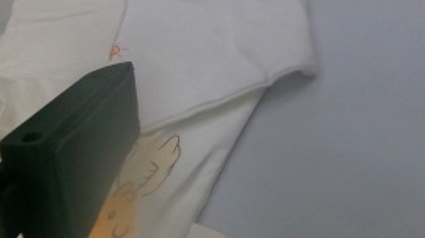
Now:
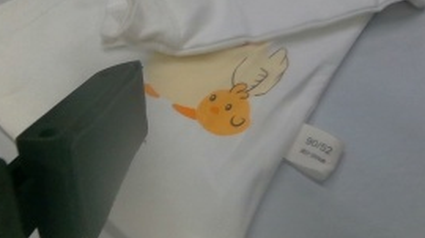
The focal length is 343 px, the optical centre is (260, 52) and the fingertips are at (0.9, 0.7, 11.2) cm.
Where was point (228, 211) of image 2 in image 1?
out of view
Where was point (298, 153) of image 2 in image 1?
out of view
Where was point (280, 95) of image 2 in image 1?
[170, 191]
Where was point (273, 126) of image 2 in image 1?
[159, 231]
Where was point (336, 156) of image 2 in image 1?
out of view
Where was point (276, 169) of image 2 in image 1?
out of view
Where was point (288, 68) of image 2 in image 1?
[180, 158]
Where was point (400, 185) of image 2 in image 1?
out of view
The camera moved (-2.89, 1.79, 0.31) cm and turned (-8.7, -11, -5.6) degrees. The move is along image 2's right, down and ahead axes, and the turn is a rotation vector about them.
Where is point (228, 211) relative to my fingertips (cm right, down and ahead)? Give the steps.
Match in image 1: out of view, so can't triangulate
Depth by eye ≈ 14.8 cm
Right of the camera = (x - centre x) × depth / focal length = (228 - 260) × 14.8 / 343 = -1.4 cm
Down from the camera = (y - centre y) × depth / focal length = (211 - 52) × 14.8 / 343 = 6.9 cm
Offset = (right, down, depth) - fingertips = (-1.4, 6.9, 14.8) - (0.9, 0.7, 11.2) = (-2.3, 6.2, 3.6) cm
Between the fingers? no
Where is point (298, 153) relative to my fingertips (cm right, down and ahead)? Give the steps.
Match in image 1: out of view, so can't triangulate
Depth by eye ≈ 16.4 cm
Right of the camera = (x - centre x) × depth / focal length = (298 - 260) × 16.4 / 343 = 1.8 cm
Down from the camera = (y - centre y) × depth / focal length = (153 - 52) × 16.4 / 343 = 4.8 cm
Offset = (right, down, depth) - fingertips = (1.8, 4.8, 16.4) - (0.9, 0.7, 11.2) = (0.9, 4.1, 5.2) cm
Between the fingers? no
